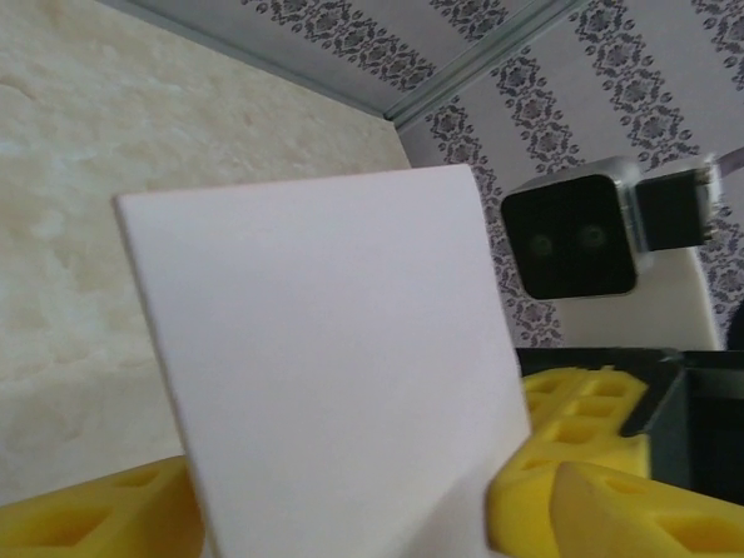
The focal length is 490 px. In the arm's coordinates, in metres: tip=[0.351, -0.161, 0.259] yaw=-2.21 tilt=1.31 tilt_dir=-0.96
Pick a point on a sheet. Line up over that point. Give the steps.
Sheet: pixel (375, 499)
Going straight down, the gripper lands at: (381, 484)
Gap right in the picture ≈ -0.007 m
Gap up in the picture ≈ -0.005 m
Picture right, in the arm's axes = (cos(yaw), sin(yaw)) = (cos(-2.21), sin(-2.21)) = (-0.597, -0.803)
Picture up, in the arm's axes = (-sin(yaw), cos(yaw)) = (0.803, -0.597)
Move = gap right · picture right + gap up · picture up = -0.007 · (-0.597, -0.803) + (-0.005) · (0.803, -0.597) = (0.000, 0.009) m
New position = tip + move = (0.351, -0.161) + (0.000, 0.009) = (0.351, -0.152) m
Length of the move = √(0.000² + 0.009²) = 0.009 m
Lined up to begin with (within 0.02 m)? 0.009 < 0.02, so yes
